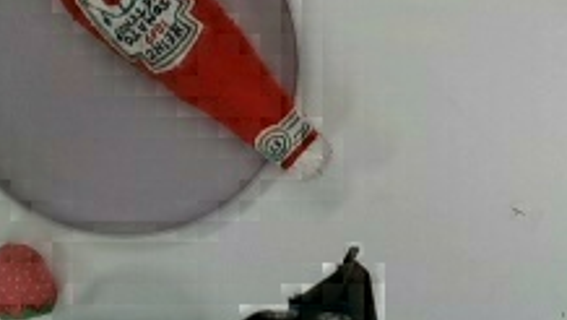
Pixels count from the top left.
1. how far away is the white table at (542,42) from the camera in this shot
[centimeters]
Close to 57.8cm.
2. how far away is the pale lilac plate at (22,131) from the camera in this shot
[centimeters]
Somewhere near 57.0cm.
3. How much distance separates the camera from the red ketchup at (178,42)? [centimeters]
The depth is 53.3cm.
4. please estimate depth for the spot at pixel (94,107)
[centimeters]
About 57.1cm from the camera.
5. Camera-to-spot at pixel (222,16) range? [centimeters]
Estimated at 53.8cm.
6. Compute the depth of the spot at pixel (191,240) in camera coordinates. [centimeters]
57.9cm.
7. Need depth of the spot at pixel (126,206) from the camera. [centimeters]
The camera is 57.4cm from the spot at pixel (126,206).
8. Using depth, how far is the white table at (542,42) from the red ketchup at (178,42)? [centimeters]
Close to 26.2cm.
